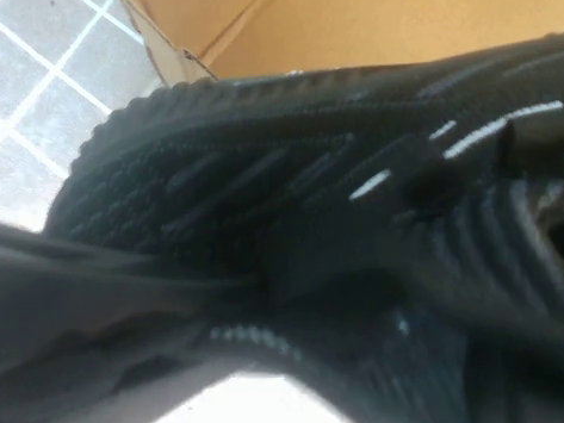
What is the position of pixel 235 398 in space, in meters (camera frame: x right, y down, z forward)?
(-0.005, 0.021, 0.081)

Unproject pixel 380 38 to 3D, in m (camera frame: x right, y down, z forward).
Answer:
(0.049, -0.086, 0.360)

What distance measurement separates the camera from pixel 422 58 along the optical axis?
14.16 inches

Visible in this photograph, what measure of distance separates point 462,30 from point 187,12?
0.464ft

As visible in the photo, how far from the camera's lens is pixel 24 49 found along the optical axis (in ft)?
1.230

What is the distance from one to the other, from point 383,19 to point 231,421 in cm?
31.4

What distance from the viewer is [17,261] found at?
123 mm

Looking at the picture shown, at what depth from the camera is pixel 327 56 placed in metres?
0.359

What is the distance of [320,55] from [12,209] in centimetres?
17.4

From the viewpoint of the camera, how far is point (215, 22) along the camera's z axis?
336mm

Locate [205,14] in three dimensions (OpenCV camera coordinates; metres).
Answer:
(-0.034, -0.088, 0.320)

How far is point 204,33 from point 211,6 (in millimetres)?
20

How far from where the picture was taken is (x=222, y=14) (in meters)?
0.336

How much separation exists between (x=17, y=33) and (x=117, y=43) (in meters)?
0.054

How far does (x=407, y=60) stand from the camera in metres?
0.359

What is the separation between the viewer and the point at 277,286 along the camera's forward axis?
11.9cm

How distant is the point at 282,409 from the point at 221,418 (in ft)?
0.941

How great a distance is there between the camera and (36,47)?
1.230ft
